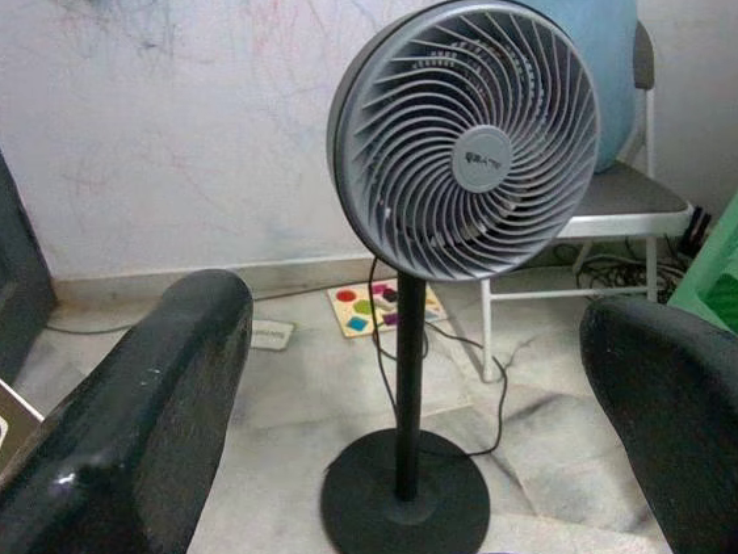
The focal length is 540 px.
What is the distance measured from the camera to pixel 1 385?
28.6 cm

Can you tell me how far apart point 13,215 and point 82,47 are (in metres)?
0.393

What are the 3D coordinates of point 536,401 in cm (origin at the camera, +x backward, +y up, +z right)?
(-110.5, -26.1, 35.2)

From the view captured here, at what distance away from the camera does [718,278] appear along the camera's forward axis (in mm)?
947

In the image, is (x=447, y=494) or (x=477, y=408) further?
(x=477, y=408)

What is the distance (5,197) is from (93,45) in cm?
37.7

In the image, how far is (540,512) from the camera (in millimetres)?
906

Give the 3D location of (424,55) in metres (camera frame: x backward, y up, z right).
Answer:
(-0.431, 0.180, 0.046)

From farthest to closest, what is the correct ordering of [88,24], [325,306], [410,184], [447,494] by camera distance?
[325,306] > [88,24] > [447,494] > [410,184]

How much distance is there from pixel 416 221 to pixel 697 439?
1.422 ft

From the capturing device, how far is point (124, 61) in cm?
109.7

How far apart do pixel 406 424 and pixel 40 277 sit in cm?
95.6

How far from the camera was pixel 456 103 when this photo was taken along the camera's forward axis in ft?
1.480

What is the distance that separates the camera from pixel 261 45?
3.682ft

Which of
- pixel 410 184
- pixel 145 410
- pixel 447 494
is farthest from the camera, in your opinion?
pixel 447 494

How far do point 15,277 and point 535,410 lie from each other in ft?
3.714

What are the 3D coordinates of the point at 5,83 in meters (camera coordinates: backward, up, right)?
(-1.083, 0.386, -0.722)

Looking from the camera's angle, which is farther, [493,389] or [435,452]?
[493,389]

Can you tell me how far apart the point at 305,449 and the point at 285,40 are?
834mm

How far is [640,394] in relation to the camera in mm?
83

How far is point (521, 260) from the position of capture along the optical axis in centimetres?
53.4

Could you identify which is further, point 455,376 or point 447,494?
point 455,376

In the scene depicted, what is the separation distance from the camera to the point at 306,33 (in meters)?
1.124
